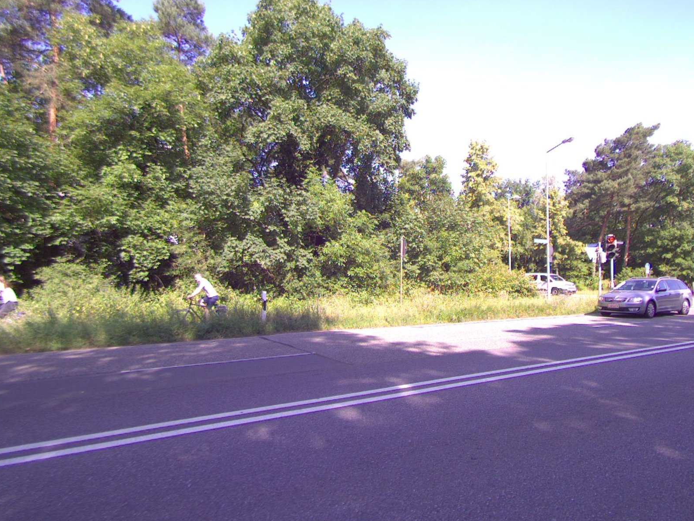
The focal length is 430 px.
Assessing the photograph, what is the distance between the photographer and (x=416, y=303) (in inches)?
552

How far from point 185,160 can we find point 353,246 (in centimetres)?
822

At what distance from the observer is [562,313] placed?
49.6ft

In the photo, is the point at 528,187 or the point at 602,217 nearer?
the point at 602,217

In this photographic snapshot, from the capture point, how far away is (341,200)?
1972 cm

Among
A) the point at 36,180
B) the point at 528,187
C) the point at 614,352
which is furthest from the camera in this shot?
the point at 528,187

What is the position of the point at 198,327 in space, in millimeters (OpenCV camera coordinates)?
(-3544, 1543, 10442)

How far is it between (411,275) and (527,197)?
166 feet

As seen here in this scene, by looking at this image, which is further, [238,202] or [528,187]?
[528,187]

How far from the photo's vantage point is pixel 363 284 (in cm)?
1865

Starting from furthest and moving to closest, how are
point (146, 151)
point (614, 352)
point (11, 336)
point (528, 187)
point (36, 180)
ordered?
1. point (528, 187)
2. point (146, 151)
3. point (36, 180)
4. point (11, 336)
5. point (614, 352)

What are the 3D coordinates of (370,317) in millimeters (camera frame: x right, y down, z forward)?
(703, 1623, 12677)

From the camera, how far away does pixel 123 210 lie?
52.2 feet

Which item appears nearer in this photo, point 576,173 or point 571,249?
point 571,249

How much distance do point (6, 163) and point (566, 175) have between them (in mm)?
58988

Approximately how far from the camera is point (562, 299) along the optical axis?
57.8 ft

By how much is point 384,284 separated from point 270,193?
6.99 metres

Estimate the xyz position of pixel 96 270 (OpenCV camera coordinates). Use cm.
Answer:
(-884, 34, 1560)

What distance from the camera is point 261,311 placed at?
1138 cm

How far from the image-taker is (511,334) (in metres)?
9.93

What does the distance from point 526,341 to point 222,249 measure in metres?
11.6

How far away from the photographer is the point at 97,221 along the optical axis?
16962 millimetres

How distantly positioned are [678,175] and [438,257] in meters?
41.8
